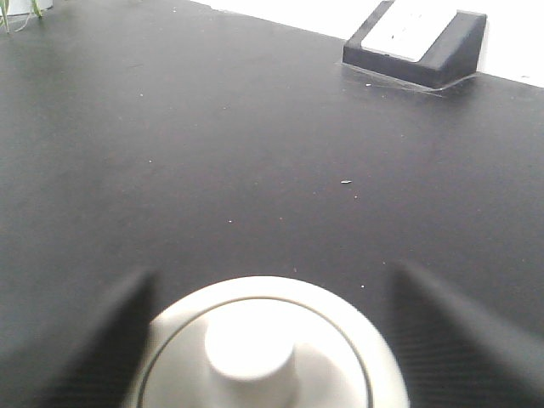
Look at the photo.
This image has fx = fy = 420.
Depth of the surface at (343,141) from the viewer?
397mm
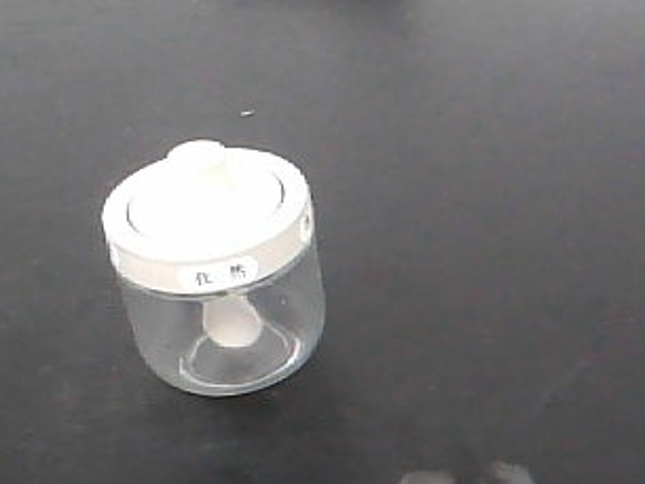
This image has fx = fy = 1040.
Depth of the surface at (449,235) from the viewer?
529mm
